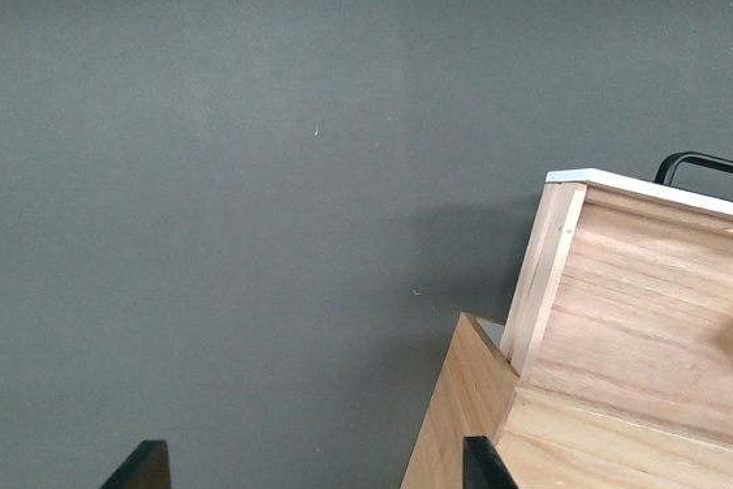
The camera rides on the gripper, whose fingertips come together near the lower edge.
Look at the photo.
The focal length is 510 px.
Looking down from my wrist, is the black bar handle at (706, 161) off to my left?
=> Nope.
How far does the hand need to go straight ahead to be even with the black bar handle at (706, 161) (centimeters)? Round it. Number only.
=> 25
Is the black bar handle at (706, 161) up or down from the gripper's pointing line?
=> up
